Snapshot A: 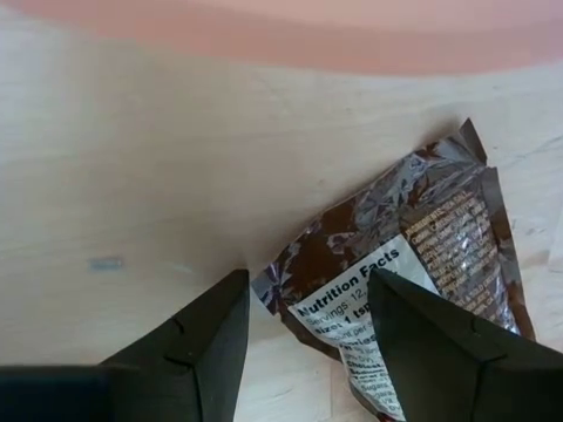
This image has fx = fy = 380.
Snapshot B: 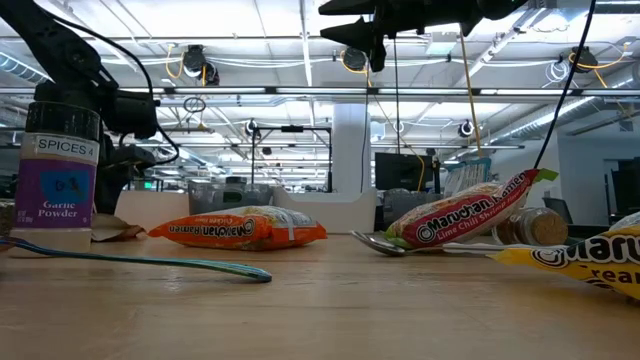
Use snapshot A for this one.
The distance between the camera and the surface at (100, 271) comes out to 9.2 cm.
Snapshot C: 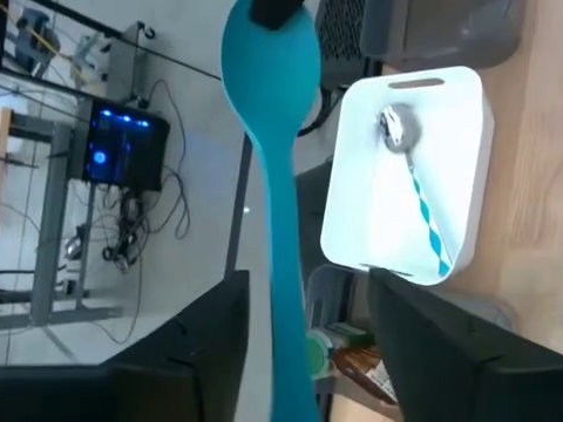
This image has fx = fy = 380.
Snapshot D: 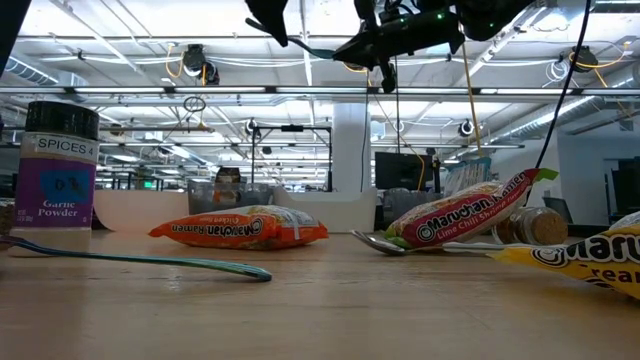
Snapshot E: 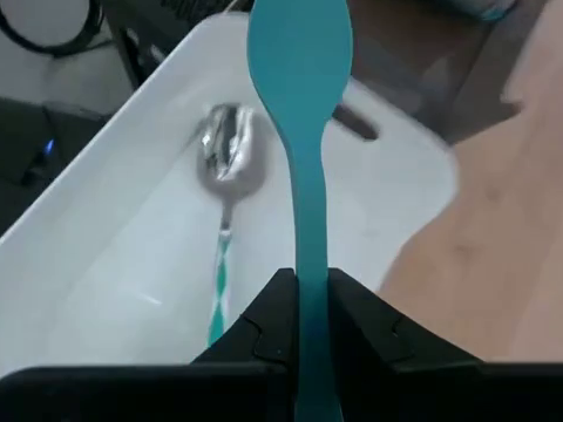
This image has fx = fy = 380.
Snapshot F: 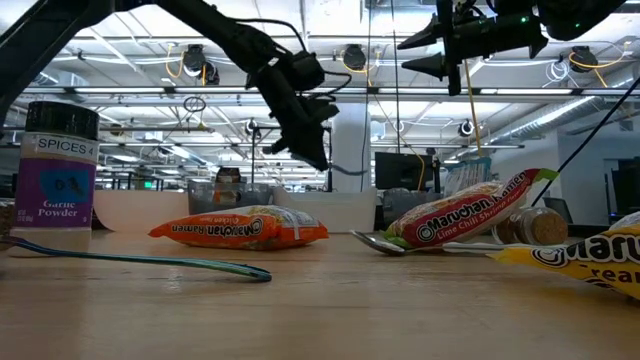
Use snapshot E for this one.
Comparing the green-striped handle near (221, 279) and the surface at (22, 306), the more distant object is the green-striped handle near (221, 279).
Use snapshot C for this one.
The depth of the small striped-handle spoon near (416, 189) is 40.3 cm.
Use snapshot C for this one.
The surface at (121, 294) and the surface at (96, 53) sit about 196.6 cm from each other.
